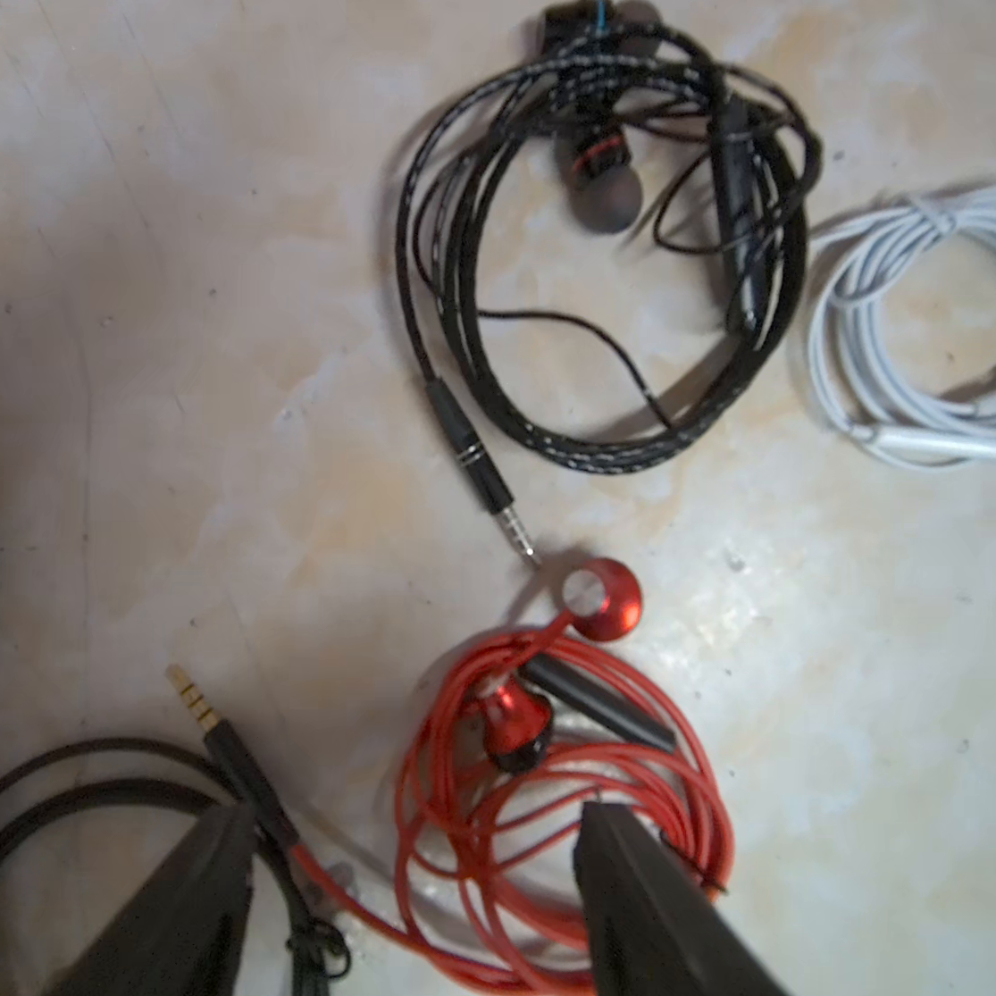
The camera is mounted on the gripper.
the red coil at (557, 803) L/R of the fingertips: right
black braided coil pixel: (602, 272)
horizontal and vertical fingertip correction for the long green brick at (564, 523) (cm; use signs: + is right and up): no long green brick in this image
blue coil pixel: blue coil not found
